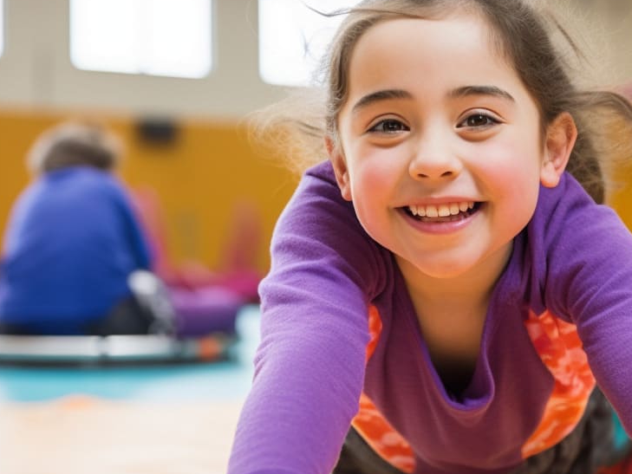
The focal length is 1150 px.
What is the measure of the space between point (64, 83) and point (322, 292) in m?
11.0

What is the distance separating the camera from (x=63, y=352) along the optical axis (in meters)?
4.34

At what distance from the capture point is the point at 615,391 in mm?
1113

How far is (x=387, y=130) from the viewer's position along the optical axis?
1176 millimetres

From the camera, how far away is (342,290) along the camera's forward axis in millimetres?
1209

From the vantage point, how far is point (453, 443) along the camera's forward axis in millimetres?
1384

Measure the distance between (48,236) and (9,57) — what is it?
774 centimetres

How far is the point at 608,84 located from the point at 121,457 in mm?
1067

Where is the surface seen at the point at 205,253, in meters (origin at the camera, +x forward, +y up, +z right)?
(11.08, -0.16, -1.05)

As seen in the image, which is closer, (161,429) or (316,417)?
(316,417)

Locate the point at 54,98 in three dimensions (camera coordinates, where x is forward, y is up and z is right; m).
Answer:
(11.72, 1.37, -2.58)

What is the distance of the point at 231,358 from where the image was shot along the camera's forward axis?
15.4ft

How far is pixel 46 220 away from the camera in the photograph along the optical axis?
4.34 metres

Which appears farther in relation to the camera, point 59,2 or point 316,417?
point 59,2

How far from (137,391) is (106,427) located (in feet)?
3.59

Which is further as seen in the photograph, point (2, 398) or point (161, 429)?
point (2, 398)

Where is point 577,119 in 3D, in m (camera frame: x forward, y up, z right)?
(1.38, 0.14, 0.32)

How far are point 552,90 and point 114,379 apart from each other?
9.44ft

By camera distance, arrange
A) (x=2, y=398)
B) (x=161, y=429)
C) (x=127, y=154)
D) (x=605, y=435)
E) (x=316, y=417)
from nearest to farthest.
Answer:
(x=316, y=417) < (x=605, y=435) < (x=161, y=429) < (x=2, y=398) < (x=127, y=154)

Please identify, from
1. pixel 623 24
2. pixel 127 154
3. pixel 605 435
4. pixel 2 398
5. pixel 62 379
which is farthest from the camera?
pixel 623 24

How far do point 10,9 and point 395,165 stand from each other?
36.4 feet

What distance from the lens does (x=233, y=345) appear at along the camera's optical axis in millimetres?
4985

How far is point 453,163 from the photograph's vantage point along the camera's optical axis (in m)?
1.12
